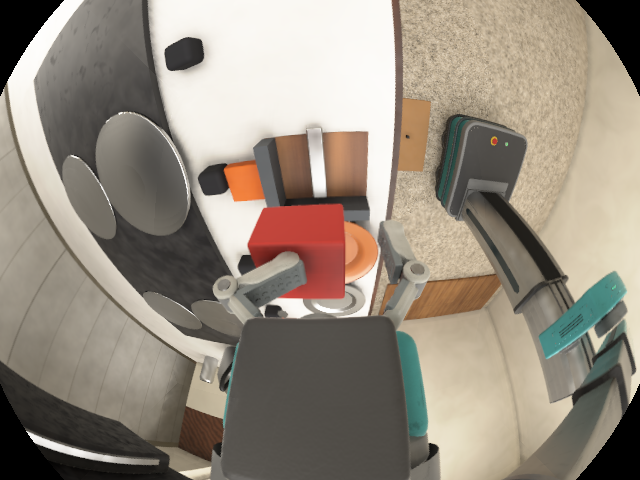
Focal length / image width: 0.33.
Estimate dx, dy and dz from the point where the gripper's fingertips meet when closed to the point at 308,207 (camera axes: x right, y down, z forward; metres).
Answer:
(-0.011, -0.018, 0.002)

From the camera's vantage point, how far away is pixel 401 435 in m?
0.02

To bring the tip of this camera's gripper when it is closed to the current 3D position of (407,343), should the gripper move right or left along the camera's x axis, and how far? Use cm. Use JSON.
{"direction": "right", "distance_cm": 2.1}

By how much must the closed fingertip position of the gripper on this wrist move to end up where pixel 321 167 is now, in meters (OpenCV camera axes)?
(-0.002, -0.083, 0.116)

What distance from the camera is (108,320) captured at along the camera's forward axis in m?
0.72

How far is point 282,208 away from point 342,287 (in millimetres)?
59

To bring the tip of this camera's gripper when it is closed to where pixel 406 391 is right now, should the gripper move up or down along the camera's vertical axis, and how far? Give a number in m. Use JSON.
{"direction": "down", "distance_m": 0.040}

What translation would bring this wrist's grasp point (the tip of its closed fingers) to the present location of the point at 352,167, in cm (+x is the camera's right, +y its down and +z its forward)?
(3.5, -8.6, 12.2)

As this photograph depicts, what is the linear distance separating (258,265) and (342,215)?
2.11 inches

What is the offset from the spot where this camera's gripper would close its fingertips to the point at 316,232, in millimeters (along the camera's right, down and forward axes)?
(-6, -2, -15)

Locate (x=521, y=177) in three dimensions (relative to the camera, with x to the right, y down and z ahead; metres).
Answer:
(1.549, -0.481, 1.046)

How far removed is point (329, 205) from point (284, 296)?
6.4cm

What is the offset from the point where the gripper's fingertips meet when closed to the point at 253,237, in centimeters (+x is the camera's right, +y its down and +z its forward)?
(-3.8, 0.0, -1.4)

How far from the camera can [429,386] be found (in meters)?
1.72

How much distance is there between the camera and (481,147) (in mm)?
754

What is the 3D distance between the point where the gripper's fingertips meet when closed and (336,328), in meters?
0.09

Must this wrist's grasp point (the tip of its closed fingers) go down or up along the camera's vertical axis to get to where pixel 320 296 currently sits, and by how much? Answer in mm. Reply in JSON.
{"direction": "down", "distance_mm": 37}

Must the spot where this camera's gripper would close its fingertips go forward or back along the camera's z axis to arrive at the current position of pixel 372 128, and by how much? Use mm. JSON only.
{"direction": "forward", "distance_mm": 89}

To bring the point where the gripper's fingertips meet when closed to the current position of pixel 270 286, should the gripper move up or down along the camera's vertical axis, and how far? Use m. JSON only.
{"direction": "down", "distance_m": 0.023}

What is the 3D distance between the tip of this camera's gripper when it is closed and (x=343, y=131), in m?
0.15
